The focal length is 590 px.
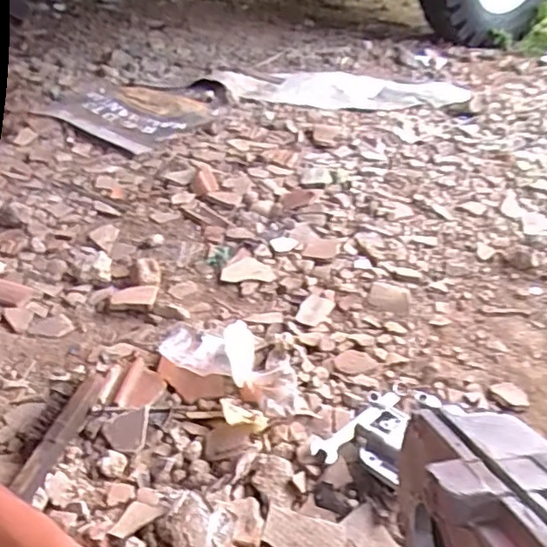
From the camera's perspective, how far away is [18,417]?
2.502 feet

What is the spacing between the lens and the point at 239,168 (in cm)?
138.9

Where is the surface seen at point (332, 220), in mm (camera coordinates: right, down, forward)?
(122, -109, 1213)

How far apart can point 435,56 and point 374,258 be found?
1.482 m

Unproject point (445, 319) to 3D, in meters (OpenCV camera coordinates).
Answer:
(0.300, 0.080, 1.021)

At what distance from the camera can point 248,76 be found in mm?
1903

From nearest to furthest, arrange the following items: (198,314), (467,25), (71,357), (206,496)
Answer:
(206,496), (71,357), (198,314), (467,25)

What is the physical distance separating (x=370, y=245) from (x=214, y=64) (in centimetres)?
114.1

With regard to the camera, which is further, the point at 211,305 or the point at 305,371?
the point at 211,305

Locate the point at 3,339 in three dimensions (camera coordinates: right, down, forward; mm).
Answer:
(-402, 98, 870)

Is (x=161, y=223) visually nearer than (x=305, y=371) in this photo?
No

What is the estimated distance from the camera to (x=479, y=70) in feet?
7.364

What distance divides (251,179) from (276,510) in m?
0.831

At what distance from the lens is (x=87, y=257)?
103.3cm

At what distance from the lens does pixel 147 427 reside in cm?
77.0

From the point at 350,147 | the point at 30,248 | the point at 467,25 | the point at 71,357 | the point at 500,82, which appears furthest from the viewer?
the point at 467,25

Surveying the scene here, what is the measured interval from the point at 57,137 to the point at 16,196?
25.8cm

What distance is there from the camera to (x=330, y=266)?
1105mm

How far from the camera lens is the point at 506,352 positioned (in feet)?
3.152

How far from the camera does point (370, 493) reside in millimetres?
728

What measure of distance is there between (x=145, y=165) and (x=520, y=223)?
2.784ft

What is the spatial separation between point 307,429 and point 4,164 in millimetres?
941

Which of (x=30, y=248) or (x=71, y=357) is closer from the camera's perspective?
(x=71, y=357)
